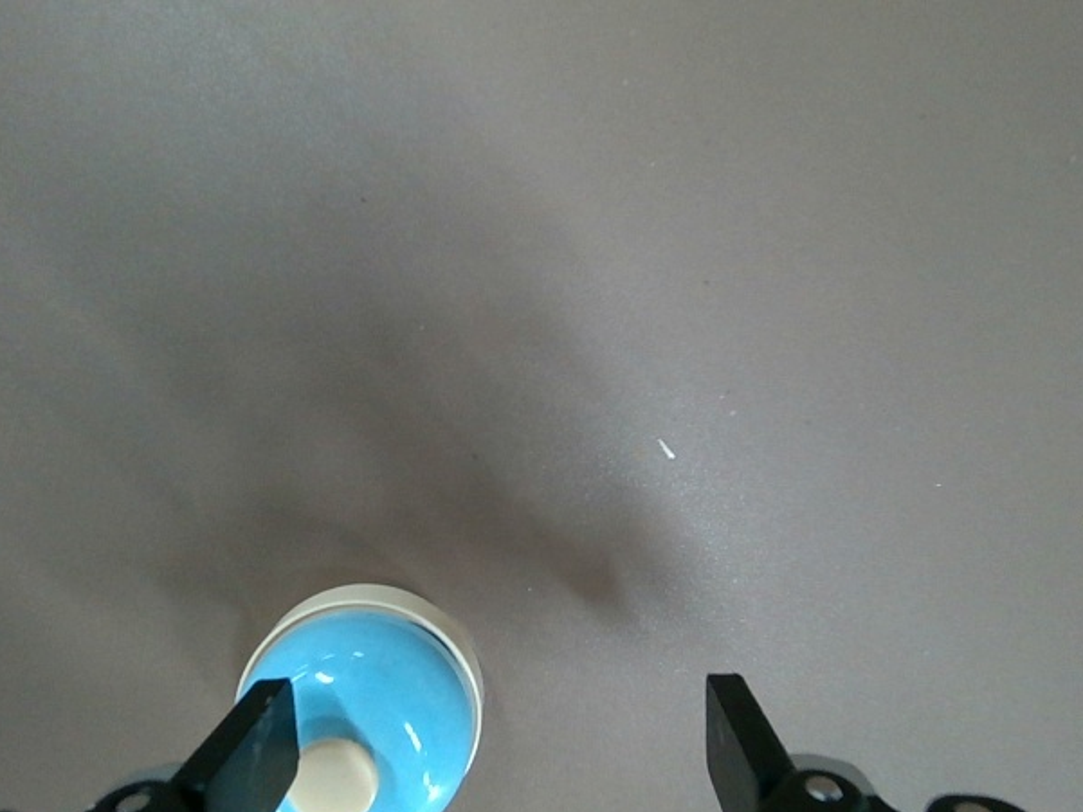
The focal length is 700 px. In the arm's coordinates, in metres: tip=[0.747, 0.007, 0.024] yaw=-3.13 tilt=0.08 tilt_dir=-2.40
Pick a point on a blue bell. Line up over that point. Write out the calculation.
Blue bell: pixel (363, 721)
Going straight down, the gripper lands at: (500, 651)
Offset right in the picture ≈ -0.030 m
Offset up in the picture ≈ -0.002 m
Picture right, in the arm's axes = (cos(yaw), sin(yaw)) = (cos(-3.13), sin(-3.13)) = (-1.000, -0.012)
Picture up, in the arm's axes = (-sin(yaw), cos(yaw)) = (0.012, -1.000)
Move = offset right × picture right + offset up × picture up = -0.030 × (-1.000, -0.012) + (-0.002) × (0.012, -1.000) = (0.030, 0.002) m
Target = tip + move = (0.747, 0.007) + (0.030, 0.002) = (0.777, 0.009) m
Length of the move = √(0.030² + 0.002²) = 0.030 m
Lined up before the move (within 0.02 m)? 0.030 ≥ 0.02, so no
